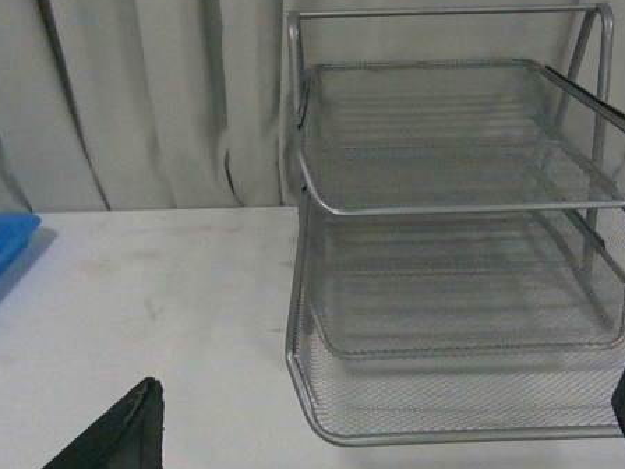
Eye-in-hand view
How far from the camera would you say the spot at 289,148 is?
Maybe 70.2cm.
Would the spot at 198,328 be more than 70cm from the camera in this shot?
no
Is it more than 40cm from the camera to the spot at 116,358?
yes
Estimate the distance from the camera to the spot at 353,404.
Close to 30.4cm.
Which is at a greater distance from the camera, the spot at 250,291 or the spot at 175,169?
I'd go with the spot at 175,169.
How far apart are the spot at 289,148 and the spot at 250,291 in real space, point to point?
That's roughly 20.3cm.
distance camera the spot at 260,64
Somewhere near 64.4cm.
